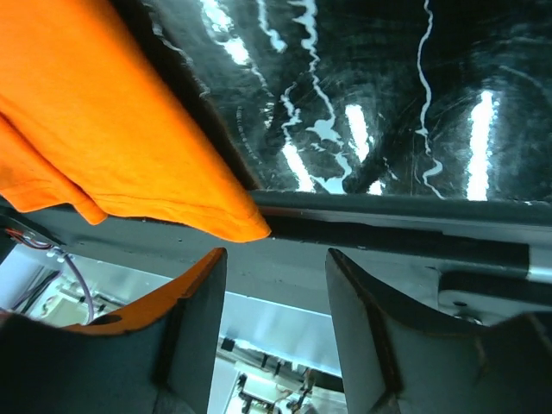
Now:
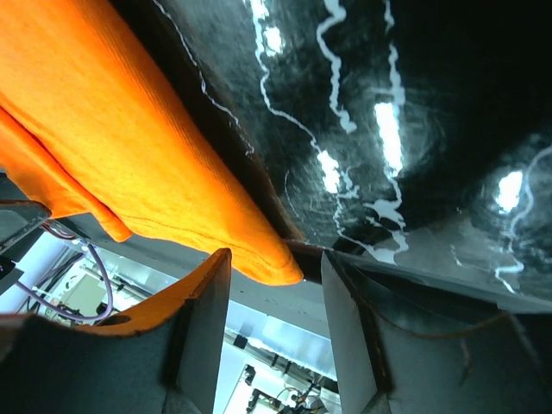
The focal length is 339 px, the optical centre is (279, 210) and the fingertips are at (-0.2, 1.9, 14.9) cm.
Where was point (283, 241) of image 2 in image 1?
[247, 192]
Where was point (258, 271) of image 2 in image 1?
[228, 229]
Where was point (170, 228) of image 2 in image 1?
[142, 200]
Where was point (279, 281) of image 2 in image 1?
[247, 236]
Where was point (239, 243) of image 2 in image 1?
[208, 202]
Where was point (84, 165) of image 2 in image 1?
[54, 142]
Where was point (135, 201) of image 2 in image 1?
[107, 175]
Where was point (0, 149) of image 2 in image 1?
out of view
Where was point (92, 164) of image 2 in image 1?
[63, 139]
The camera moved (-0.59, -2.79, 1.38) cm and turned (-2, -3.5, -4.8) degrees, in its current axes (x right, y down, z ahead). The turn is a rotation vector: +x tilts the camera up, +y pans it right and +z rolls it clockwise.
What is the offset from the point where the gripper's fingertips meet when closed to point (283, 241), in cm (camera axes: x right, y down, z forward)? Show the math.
In image 1: (247, 192)
Lens distortion: small
Without the rotation = (247, 192) rotated by (2, 3.5, 4.8) degrees = (270, 178)
Disparity in y = 178 - 241 = -63 px
Pixels from centre = 178 - 210 = -32 px
Depth = (focal length * move down - pixels from centre * move ahead) / disparity = (339 * (-2.79) - (-32) * 1.38) / (-63) = (-945.81 - (-44.16)) / (-63) = -901.65 / (-63) = 14.3 cm
Right of the camera = (x - centre x) * depth / focal length = (283 - 279) * 14.3 / 339 = 0.2 cm
Down from the camera = (y - centre y) * depth / focal length = (241 - 210) * 14.3 / 339 = 1.3 cm
Offset = (right, down, depth) - fingertips = (0.2, 1.3, 14.3) - (-0.2, 1.9, 14.9) = (0.4, -0.6, -0.6) cm
Between the fingers? yes
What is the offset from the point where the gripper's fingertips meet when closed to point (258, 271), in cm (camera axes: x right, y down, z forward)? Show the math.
In image 1: (228, 229)
Lens distortion: small
Without the rotation = (228, 229) rotated by (2, 3.5, 4.8) degrees = (248, 214)
Disparity in y = 214 - 271 = -57 px
Pixels from centre = 214 - 210 = 4 px
Depth = (focal length * move down - pixels from centre * move ahead) / disparity = (339 * (-2.79) - 4 * 1.38) / (-57) = (-945.81 - 5.52) / (-57) = -951.33 / (-57) = 16.7 cm
Right of the camera = (x - centre x) * depth / focal length = (258 - 279) * 16.7 / 339 = -1.0 cm
Down from the camera = (y - centre y) * depth / focal length = (271 - 210) * 16.7 / 339 = 3.0 cm
Offset = (right, down, depth) - fingertips = (-1.0, 3.0, 16.7) - (-0.2, 1.9, 14.9) = (-0.8, 1.1, 1.8) cm
Between the fingers? no
